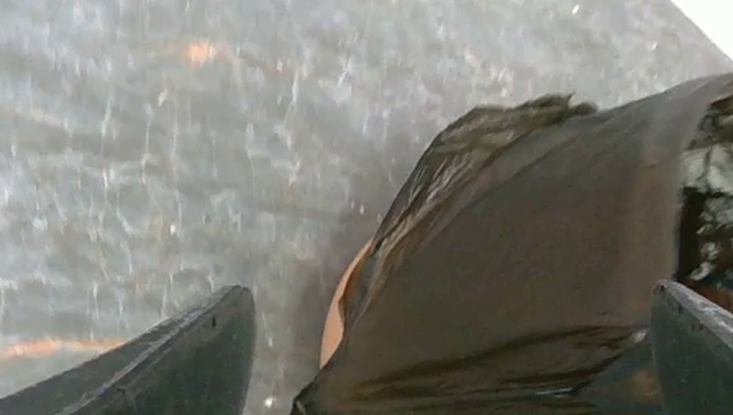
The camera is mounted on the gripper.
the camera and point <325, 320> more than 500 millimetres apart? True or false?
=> false
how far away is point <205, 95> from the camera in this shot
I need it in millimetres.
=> Estimated at 419 millimetres.
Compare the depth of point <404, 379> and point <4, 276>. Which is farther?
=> That's point <4, 276>.
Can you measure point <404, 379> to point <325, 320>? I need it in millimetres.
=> My estimate is 145 millimetres.
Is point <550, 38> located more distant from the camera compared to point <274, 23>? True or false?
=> true
